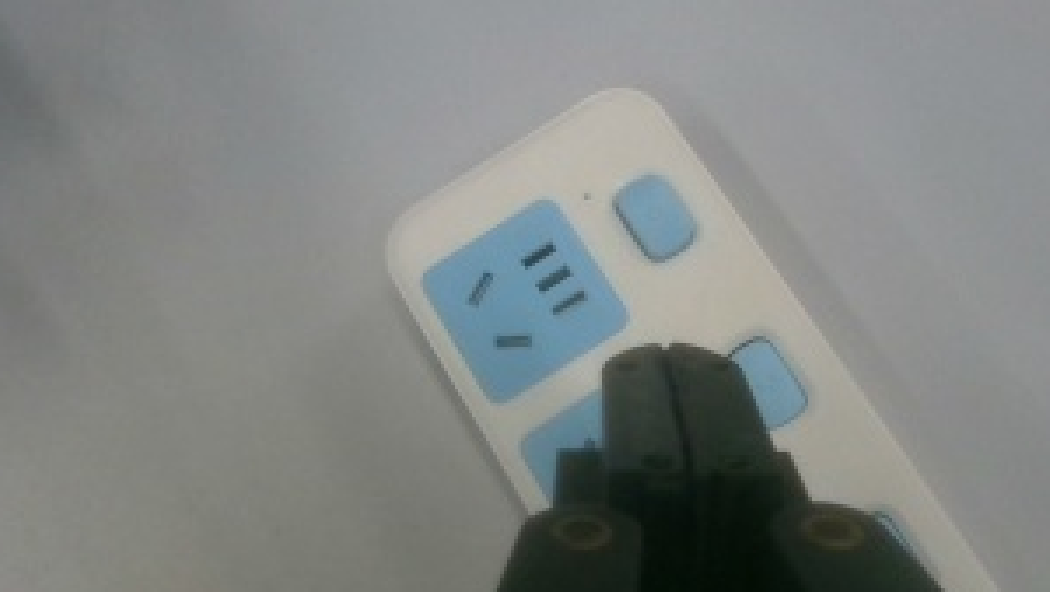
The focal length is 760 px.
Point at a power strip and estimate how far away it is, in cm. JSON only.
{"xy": [579, 253], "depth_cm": 16.3}
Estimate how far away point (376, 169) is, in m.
0.201
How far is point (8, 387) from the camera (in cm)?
20.0
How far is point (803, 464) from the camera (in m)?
0.154
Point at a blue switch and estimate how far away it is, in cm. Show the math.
Location: (652, 208)
Opposite edges: (635, 184), (679, 251)
Apparent size = sqrt((679 - 635)^2 + (251 - 184)^2) = 80 px
True size: about 1.8 cm
Distance = focal length * true size / apparent size = 760 * 1.8 / 80 = 17.1 cm
